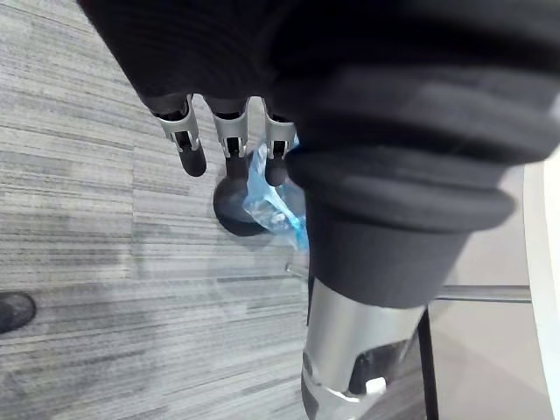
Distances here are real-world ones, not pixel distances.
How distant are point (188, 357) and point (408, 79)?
688 mm

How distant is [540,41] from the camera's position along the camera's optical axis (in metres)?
0.036

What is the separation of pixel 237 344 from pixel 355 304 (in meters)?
0.680

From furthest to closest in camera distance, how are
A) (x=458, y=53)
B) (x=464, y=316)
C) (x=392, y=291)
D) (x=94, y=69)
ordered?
(x=464, y=316) → (x=94, y=69) → (x=392, y=291) → (x=458, y=53)

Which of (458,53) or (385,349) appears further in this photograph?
(385,349)

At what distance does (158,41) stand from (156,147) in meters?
0.615

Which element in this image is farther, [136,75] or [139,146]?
[139,146]

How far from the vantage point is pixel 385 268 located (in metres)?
0.062

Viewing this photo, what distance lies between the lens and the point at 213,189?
0.676 m

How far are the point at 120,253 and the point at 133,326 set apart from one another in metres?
0.152

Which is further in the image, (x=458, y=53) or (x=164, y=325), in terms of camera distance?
(x=164, y=325)

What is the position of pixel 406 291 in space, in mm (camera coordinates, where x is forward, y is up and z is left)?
(65, -18, -29)

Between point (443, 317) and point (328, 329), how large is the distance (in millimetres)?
1218

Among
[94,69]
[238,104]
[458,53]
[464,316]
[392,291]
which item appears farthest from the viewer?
[464,316]

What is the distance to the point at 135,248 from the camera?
0.557m

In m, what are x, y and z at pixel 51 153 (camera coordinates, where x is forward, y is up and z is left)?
(0.492, 0.121, 0.440)

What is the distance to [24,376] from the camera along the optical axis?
43.8 cm

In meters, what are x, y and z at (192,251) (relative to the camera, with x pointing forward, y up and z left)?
(0.625, -0.078, 0.225)

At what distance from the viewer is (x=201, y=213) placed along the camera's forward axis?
0.650m

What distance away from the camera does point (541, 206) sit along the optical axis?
1.081ft

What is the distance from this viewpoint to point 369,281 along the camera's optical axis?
6.4 cm

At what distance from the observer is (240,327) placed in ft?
2.213

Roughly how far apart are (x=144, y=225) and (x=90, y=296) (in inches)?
6.44
